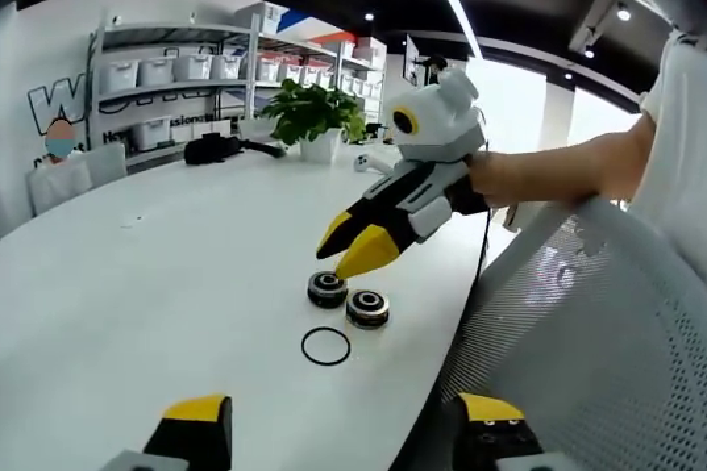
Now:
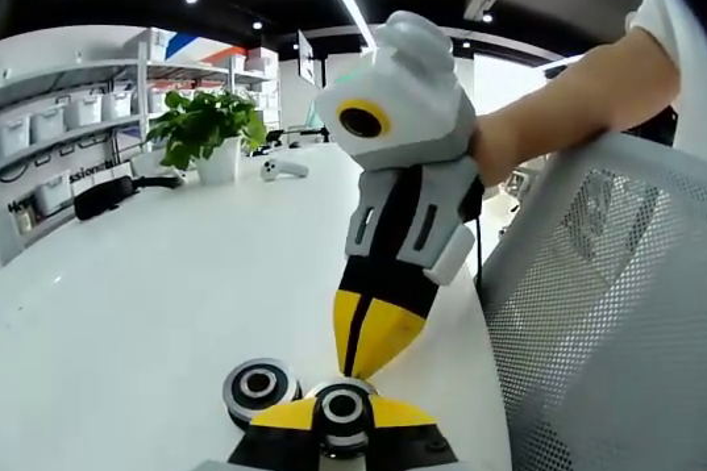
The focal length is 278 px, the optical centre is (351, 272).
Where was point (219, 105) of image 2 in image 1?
[328, 99]
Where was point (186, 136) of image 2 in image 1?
[296, 118]
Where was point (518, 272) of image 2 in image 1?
[502, 276]
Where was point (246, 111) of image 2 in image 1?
[351, 109]
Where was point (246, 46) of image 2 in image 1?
[357, 34]
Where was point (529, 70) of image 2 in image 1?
[626, 115]
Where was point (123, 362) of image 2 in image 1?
[241, 262]
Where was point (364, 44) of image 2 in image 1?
[471, 53]
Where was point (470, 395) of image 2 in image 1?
[436, 325]
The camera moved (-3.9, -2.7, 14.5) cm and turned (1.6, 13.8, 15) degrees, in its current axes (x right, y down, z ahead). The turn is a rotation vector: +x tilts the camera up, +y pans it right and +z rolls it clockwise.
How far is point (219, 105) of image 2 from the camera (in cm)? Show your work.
Same point in image 1: (328, 99)
Lens distortion: too large to triangulate
Depth by eye ≈ 60.9 cm
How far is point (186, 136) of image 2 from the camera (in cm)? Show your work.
Same point in image 1: (296, 118)
Lens distortion: too large to triangulate
Depth by eye ≈ 59.3 cm
